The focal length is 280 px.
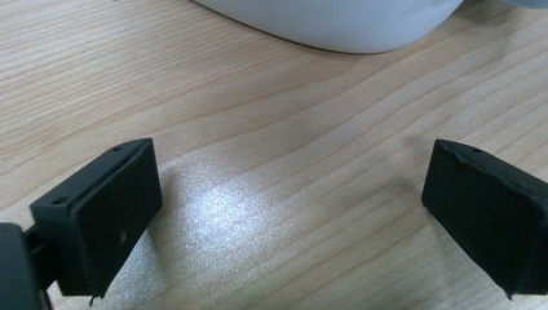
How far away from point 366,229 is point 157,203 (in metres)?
0.070

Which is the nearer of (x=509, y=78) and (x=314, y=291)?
(x=314, y=291)

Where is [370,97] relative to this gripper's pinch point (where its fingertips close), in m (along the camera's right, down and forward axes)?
(0.030, -0.031, 0.002)

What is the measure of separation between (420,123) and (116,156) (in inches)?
4.20

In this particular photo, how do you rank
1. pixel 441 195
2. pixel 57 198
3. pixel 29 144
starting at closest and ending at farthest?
pixel 57 198 → pixel 441 195 → pixel 29 144

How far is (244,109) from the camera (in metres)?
0.112

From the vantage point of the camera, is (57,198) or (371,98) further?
(371,98)

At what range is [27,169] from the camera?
10.0cm

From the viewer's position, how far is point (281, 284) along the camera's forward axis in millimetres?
87

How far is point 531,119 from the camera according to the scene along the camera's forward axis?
0.112 meters

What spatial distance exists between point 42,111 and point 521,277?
6.28 inches

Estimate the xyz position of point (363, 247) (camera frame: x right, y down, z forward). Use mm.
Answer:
(29, 30, 92)

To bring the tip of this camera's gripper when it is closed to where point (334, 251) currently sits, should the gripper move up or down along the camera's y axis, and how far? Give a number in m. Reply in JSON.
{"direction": "down", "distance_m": 0.024}

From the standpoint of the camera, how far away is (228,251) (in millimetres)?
91

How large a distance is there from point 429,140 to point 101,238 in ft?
0.364

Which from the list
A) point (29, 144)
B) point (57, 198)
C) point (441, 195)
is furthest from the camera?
point (29, 144)

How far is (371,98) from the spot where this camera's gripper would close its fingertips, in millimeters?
43

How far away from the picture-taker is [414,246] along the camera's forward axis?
0.092 m

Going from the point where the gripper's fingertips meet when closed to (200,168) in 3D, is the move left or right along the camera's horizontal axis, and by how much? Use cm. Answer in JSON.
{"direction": "left", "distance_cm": 3.6}

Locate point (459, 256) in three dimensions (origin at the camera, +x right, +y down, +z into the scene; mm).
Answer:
(61, 33, 91)

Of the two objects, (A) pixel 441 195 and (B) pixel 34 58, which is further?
(B) pixel 34 58

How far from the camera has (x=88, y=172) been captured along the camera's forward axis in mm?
64

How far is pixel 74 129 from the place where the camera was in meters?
0.107

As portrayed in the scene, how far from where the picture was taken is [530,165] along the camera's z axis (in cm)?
10.4

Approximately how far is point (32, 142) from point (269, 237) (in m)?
0.095

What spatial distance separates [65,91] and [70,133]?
21 mm

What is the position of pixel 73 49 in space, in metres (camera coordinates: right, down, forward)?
(-0.089, -0.047, 0.122)
